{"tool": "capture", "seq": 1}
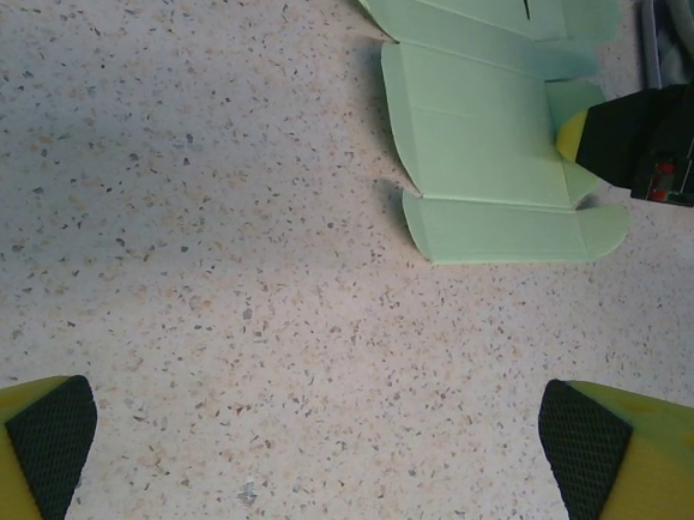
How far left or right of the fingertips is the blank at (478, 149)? Right 10.4 cm.
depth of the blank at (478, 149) 30.3 cm.
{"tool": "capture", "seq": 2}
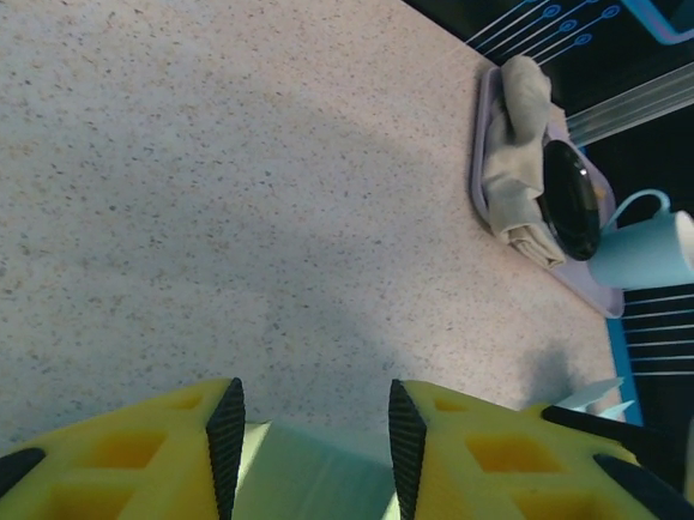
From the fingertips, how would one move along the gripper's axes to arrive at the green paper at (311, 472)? Left 0.1 cm; down 2.1 cm; back 0.0 cm.
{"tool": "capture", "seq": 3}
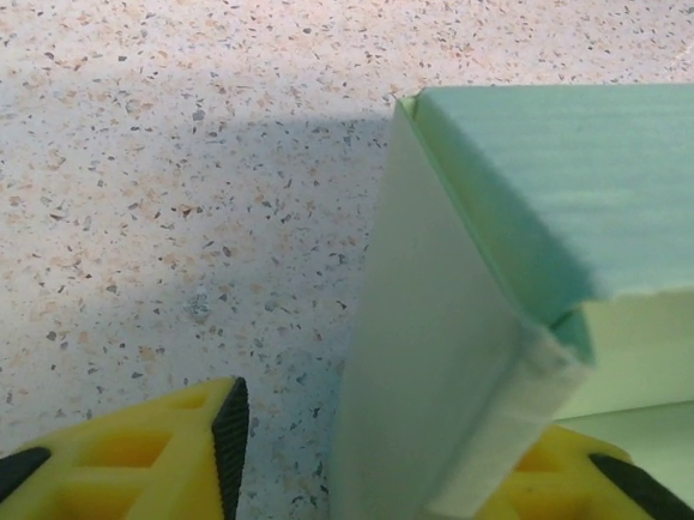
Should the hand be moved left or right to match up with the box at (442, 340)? Right.
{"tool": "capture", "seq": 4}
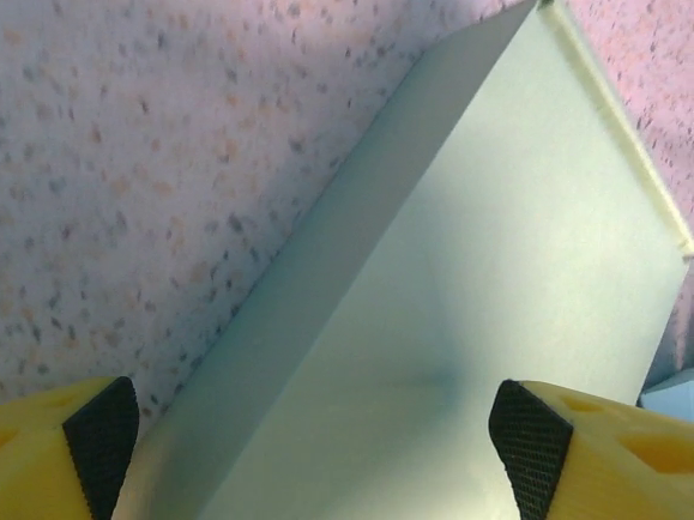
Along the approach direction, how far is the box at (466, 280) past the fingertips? 1.9 cm.
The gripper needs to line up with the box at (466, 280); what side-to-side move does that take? Right 3.2 cm.
